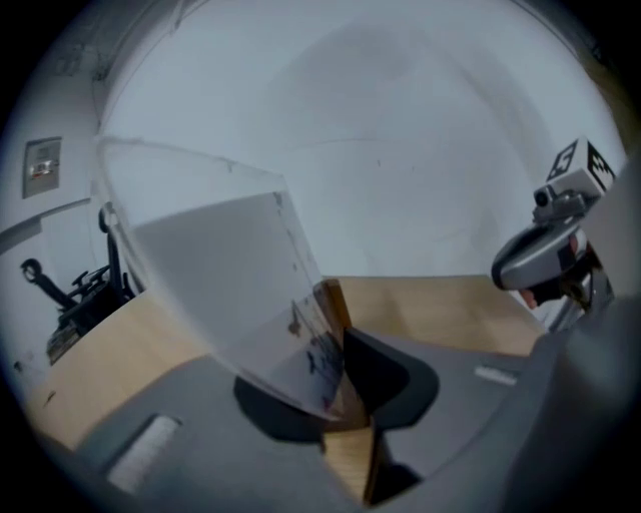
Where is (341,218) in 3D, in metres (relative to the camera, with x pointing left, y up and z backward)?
(-0.035, 0.078, -0.316)

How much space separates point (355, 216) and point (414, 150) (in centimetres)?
18.7

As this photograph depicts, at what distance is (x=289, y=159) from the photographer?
0.946 feet

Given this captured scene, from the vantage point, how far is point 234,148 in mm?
293

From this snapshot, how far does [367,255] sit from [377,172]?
0.179 metres

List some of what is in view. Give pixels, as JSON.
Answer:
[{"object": "sheet", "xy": [216, 281]}]

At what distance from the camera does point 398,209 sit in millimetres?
290

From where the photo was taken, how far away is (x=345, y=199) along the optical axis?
301mm

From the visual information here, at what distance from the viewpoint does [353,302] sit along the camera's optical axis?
0.293 meters

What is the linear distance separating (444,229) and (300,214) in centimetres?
32.4

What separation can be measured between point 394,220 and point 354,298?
0.600 ft

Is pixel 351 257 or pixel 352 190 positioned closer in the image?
pixel 352 190

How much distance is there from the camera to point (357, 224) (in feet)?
1.036

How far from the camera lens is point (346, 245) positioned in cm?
33.5

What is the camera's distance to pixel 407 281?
32.7 cm

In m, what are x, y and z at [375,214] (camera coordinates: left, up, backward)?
(-0.106, 0.085, -0.302)

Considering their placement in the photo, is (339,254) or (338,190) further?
(339,254)
